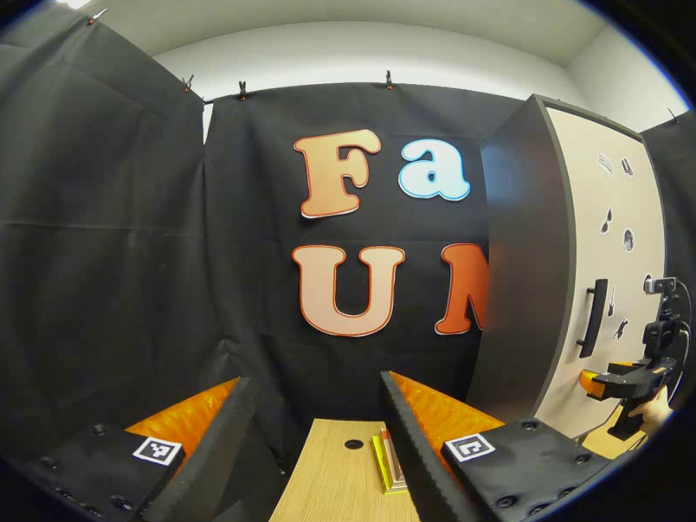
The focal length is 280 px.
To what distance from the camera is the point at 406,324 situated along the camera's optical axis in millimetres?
826

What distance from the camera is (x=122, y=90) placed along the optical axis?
378mm

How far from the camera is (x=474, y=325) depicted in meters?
0.80

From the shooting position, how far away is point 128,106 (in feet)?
1.38

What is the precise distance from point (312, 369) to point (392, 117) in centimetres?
104.5

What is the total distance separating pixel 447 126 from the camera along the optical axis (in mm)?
851

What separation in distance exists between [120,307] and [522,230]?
89.7cm

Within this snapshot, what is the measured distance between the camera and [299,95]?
87.1 centimetres

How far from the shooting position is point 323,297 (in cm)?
85.6

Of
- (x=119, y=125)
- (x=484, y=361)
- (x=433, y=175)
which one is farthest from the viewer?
(x=433, y=175)

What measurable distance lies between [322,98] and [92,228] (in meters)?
0.91

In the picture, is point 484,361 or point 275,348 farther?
point 275,348

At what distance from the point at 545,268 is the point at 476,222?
1.374 feet

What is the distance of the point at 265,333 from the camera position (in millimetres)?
890

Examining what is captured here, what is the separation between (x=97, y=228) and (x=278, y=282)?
59.0 centimetres

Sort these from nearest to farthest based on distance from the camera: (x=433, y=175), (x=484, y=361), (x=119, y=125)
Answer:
(x=119, y=125) < (x=484, y=361) < (x=433, y=175)

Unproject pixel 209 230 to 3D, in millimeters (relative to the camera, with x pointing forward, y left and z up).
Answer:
(828, 457, 113)

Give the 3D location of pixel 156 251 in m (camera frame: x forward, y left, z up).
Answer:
(0.588, 0.489, 0.025)

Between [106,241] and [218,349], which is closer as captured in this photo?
[106,241]

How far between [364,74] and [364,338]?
1.19 metres

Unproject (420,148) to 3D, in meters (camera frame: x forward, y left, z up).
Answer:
(0.850, -0.256, 0.428)

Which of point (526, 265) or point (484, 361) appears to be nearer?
point (526, 265)

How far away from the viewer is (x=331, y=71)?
36.92 inches
